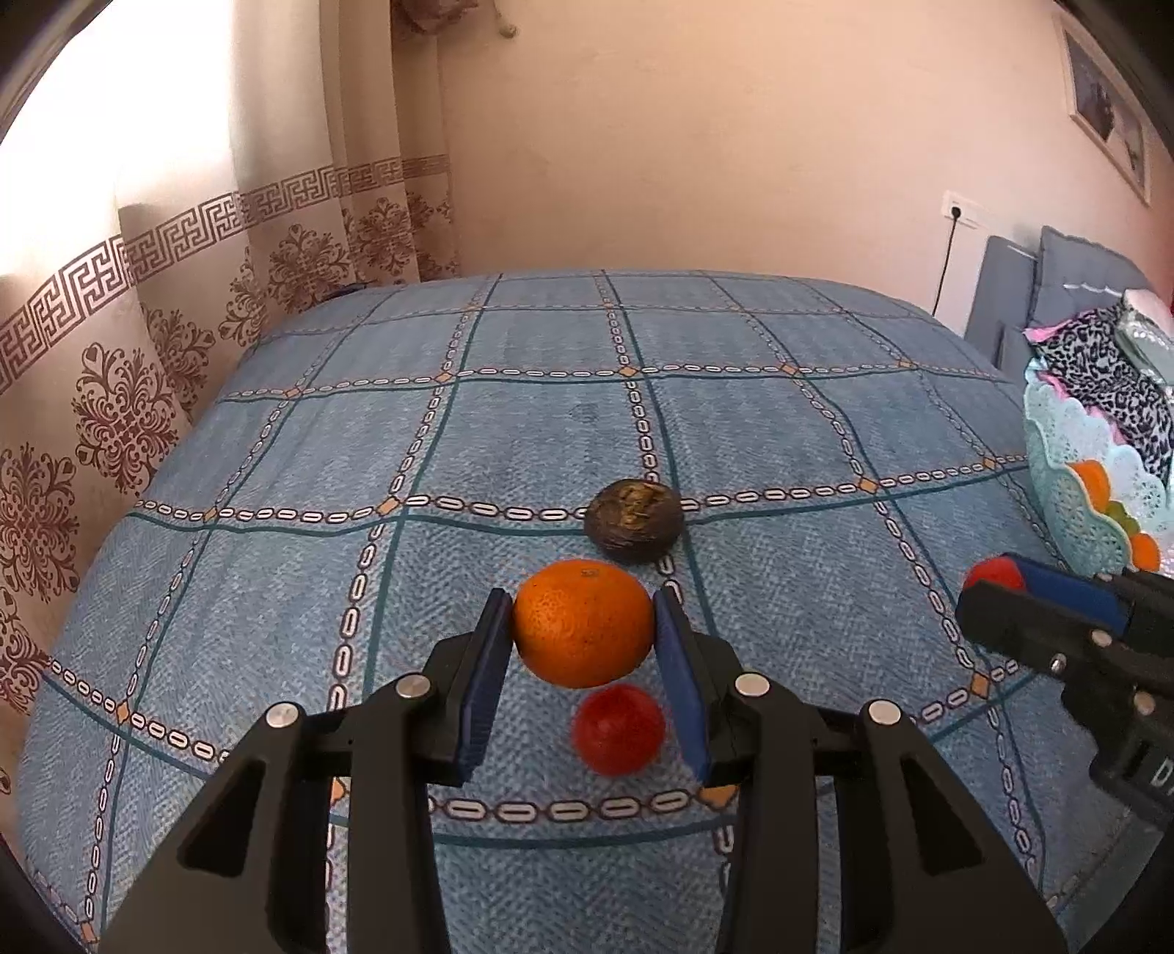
Q1. Let me check the distance from the orange at (585, 627) to the blue checked bedspread at (405, 452).
1) 32.8 cm
2) 17.0 cm
A1. 2

Q2. The dark wrinkled fruit at (633, 521) less wide than 7 cm?
1) Yes
2) No
A2. 1

Q3. Does the orange at (585, 627) or the blue checked bedspread sit farther from the camera?
1) the blue checked bedspread
2) the orange
A3. 1

